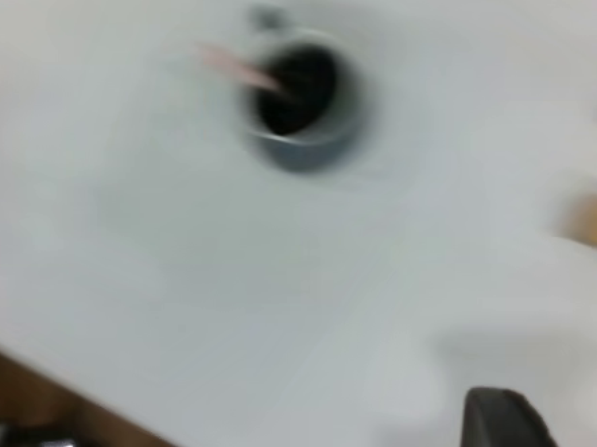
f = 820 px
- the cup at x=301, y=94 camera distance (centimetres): 62.1
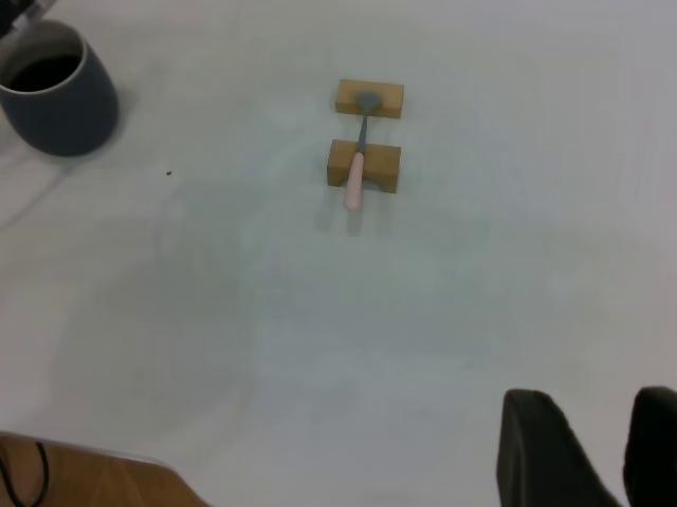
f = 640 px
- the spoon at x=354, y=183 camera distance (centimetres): 54.0
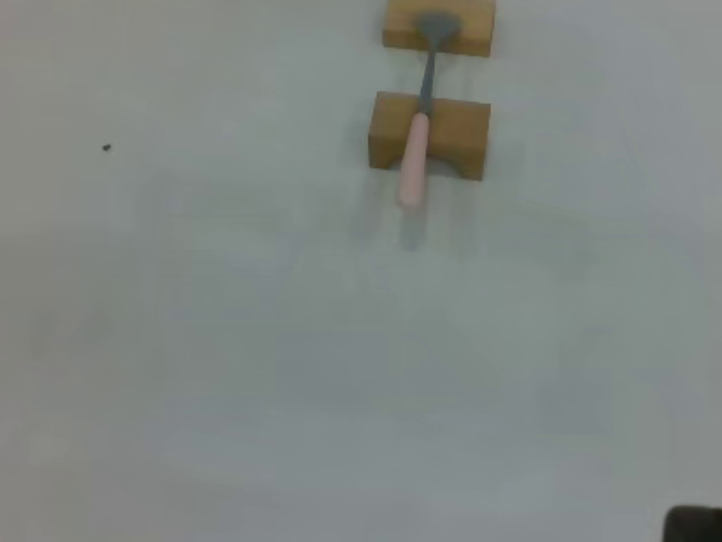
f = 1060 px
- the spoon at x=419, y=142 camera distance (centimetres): 54.8
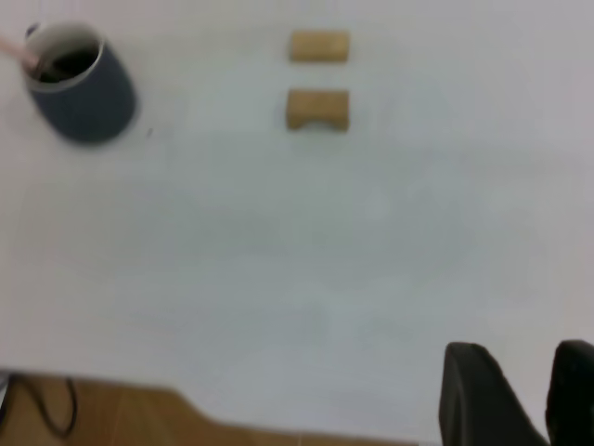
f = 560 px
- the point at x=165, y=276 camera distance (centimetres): 42.4
